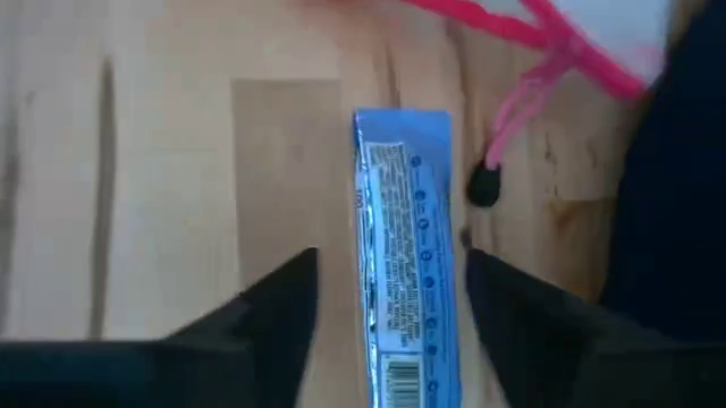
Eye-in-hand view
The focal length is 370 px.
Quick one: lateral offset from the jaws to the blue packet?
0.2 inches right.
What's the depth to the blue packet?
~5.3 inches.
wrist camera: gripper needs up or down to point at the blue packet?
Up.
